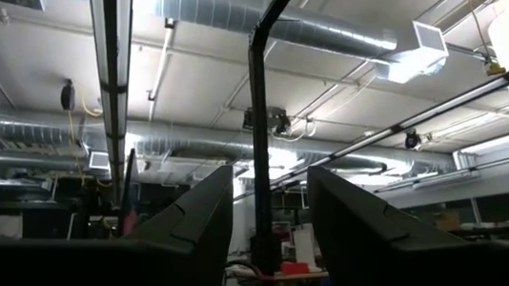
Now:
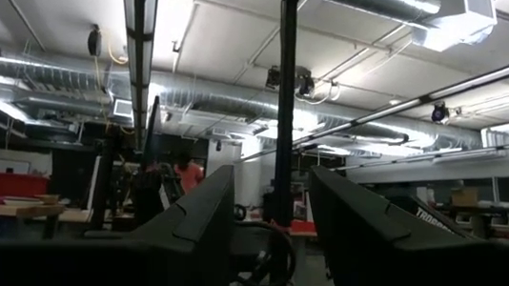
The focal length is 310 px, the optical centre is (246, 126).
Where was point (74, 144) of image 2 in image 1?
[47, 202]
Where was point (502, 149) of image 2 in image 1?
[475, 169]
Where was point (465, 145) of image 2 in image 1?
[440, 169]
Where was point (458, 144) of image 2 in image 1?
[434, 168]
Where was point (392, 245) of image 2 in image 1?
on the gripper
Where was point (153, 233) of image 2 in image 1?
on the gripper
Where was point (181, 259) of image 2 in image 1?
on the gripper
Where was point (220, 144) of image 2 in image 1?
hidden
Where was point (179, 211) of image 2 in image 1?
on the gripper
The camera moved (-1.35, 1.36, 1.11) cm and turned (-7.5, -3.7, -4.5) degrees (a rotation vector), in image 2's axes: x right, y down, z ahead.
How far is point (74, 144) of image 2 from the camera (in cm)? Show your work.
In image 1: (47, 202)
Lens distortion: small
Without the rotation = (47, 202) rotated by (7.5, 3.7, 4.5) degrees = (74, 144)
Shift in x = 74 − 74 = 0 px, too small to triangulate
Depth ≈ 506.1 cm
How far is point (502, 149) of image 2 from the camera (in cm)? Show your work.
In image 1: (475, 169)
Lens distortion: small
Without the rotation = (475, 169) rotated by (7.5, 3.7, 4.5) degrees = (501, 149)
Shift in x = 501 − 502 = -1 px, too small to triangulate
Depth ≈ 483.5 cm
